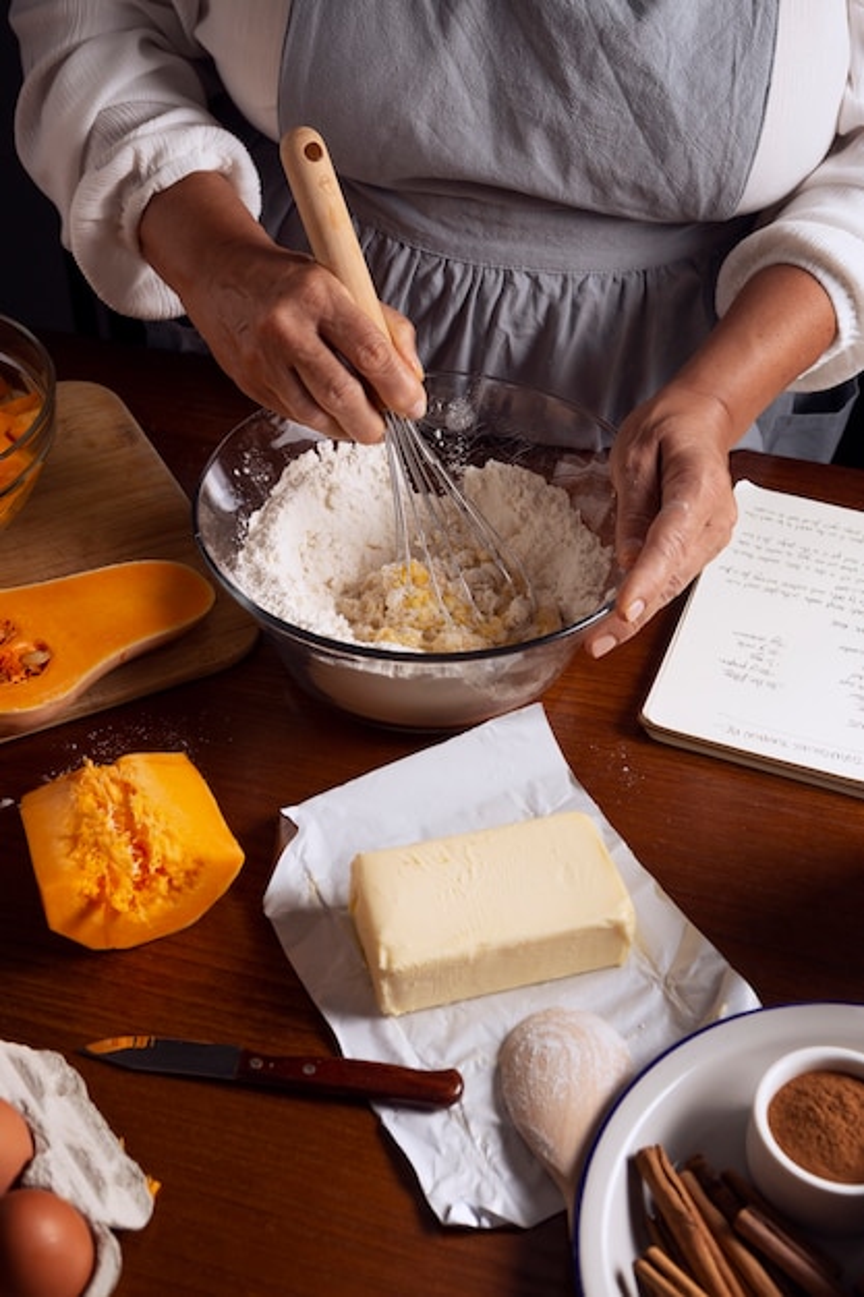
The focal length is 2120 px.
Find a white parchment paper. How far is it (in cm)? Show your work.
Location: (477, 1028)
Endpoints: (407, 759), (560, 1206)
Apparent size = sqrt((560 - 407)**2 + (1206 - 759)**2) = 472 px
True size ~ 21.1 cm
Depth = focal length * true size / apparent size = 2120 * 21.1 / 472 = 94.8 cm
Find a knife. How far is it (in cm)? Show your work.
Location: (280, 1070)
Endpoints: (85, 1045), (458, 1090)
Apparent size = sqrt((458 - 85)**2 + (1090 - 1045)**2) = 376 px
True size ~ 15.9 cm
Depth = focal length * true size / apparent size = 2120 * 15.9 / 376 = 89.6 cm
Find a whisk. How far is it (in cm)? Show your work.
Location: (409, 450)
Endpoints: (293, 131), (479, 624)
Apparent size = sqrt((479 - 293)**2 + (624 - 131)**2) = 527 px
True size ~ 27.3 cm
Depth = focal length * true size / apparent size = 2120 * 27.3 / 527 = 109.8 cm
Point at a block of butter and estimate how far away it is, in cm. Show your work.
Location: (490, 910)
Endpoints: (357, 933), (624, 887)
Apparent size = sqrt((624 - 357)**2 + (933 - 887)**2) = 271 px
True size ~ 11.9 cm
Depth = focal length * true size / apparent size = 2120 * 11.9 / 271 = 93.1 cm
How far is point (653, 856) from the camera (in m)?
0.999
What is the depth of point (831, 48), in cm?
110.5
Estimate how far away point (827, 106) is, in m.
1.124
